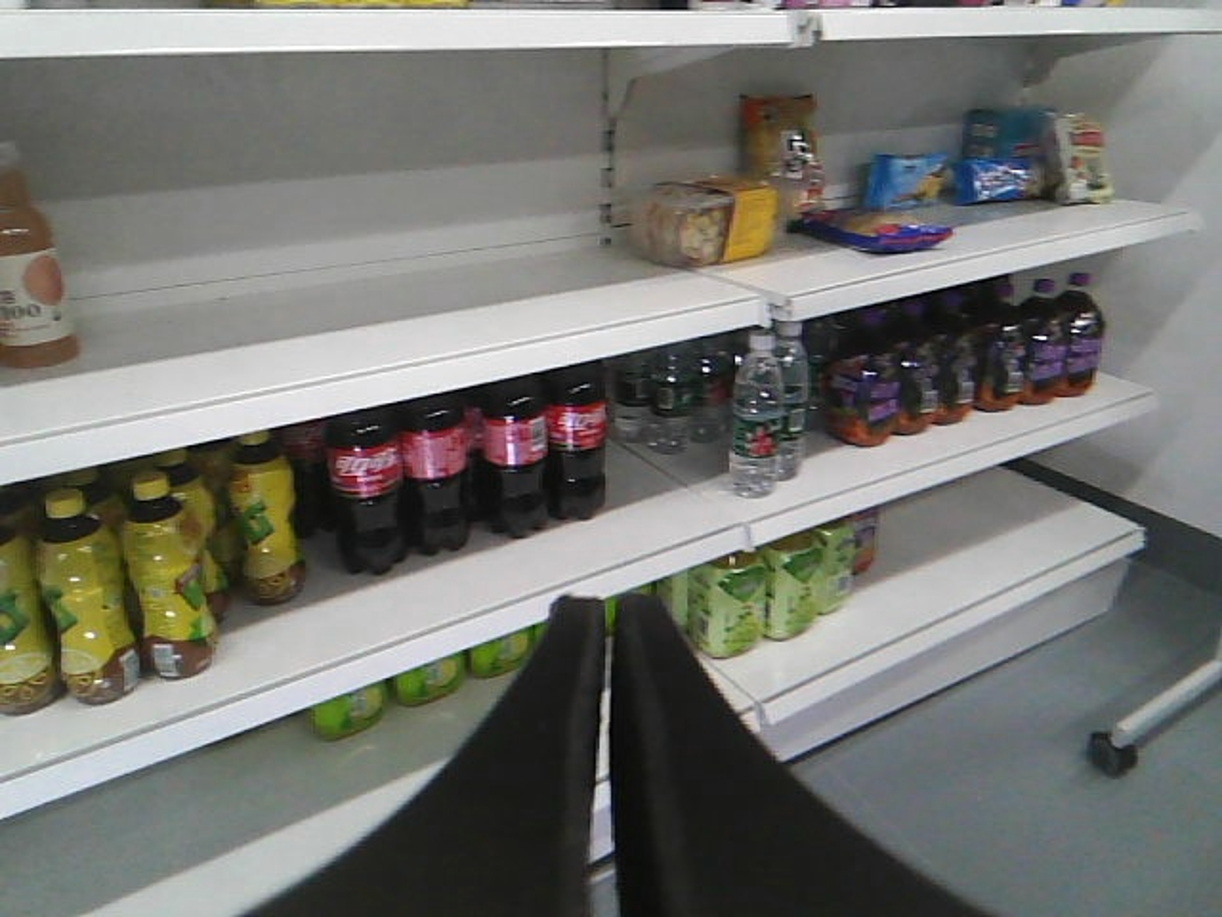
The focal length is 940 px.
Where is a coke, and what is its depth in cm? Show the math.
Location: (575, 478)
Opposite edges: (548, 440), (604, 440)
Size in pixels = 604 − 548 = 56 px
Physical size ≈ 6.9 cm
Depth = focal length × physical size / size in pixels = 940 × 6.9 / 56 = 115.8 cm
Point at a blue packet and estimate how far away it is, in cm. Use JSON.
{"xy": [902, 182], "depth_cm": 151.1}
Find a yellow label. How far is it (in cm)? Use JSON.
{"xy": [79, 572], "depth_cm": 82.9}
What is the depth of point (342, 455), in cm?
102.0
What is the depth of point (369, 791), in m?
1.117
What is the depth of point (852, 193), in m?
1.585
